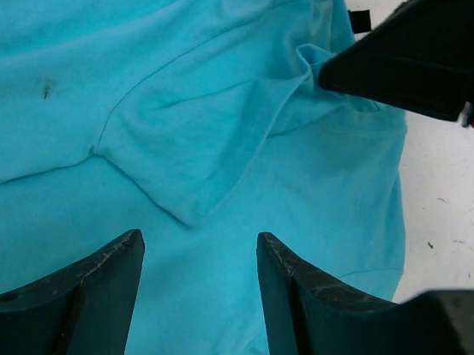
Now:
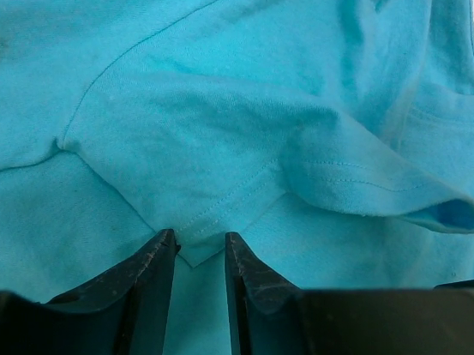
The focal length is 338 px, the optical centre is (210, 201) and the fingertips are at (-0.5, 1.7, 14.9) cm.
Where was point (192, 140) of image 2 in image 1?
[184, 141]
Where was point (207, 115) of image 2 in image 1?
[193, 124]
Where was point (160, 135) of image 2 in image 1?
[161, 140]
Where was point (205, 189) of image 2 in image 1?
[194, 174]
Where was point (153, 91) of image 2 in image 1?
[155, 110]
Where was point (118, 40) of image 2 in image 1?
[130, 78]
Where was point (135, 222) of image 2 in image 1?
[146, 204]
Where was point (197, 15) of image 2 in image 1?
[180, 60]
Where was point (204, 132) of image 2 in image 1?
[191, 137]
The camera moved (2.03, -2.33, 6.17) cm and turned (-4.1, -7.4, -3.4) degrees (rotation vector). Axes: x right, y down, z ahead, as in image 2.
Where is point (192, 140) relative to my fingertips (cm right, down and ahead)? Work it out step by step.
In image 1: (184, 141)
Lens distortion: small
Without the rotation = (184, 141) rotated by (4.1, 7.4, 3.4) degrees = (232, 116)
Shift in x = 232 − 192 = 40 px
Pixels from centre = 232 − 210 = 22 px
Depth = (focal length × move right − pixels from centre × move ahead) / shift = (338 × 2.03 − 22 × 6.17) / 40 = (686.14 − 135.74) / 40 = 550.4 / 40 = 13.8 cm
Right of the camera = (x − centre x) × depth / focal length = (192 − 210) × 13.8 / 338 = -0.7 cm
Down from the camera = (y − centre y) × depth / focal length = (140 − 201) × 13.8 / 338 = -2.5 cm
Offset = (right, down, depth) − fingertips = (-0.7, -2.5, 13.8) − (-0.5, 1.7, 14.9) = (-0.2, -4.2, -1.1) cm
Is that point where the fingertips would close? no
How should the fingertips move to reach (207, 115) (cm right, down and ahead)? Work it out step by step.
In image 1: (193, 124)
Lens distortion: small
Without the rotation = (193, 124) rotated by (4.1, 7.4, 3.4) degrees = (242, 98)
Shift in x = 242 − 207 = 35 px
Pixels from centre = 242 − 210 = 32 px
Depth = (focal length × move right − pixels from centre × move ahead) / shift = (338 × 2.03 − 32 × 6.17) / 35 = (686.14 − 197.44) / 35 = 488.7 / 35 = 14.0 cm
Right of the camera = (x − centre x) × depth / focal length = (207 − 210) × 14.0 / 338 = -0.1 cm
Down from the camera = (y − centre y) × depth / focal length = (115 − 201) × 14.0 / 338 = -3.6 cm
Offset = (right, down, depth) − fingertips = (-0.1, -3.6, 14.0) − (-0.5, 1.7, 14.9) = (0.4, -5.3, -0.9) cm
Is that point where the fingertips would close? no
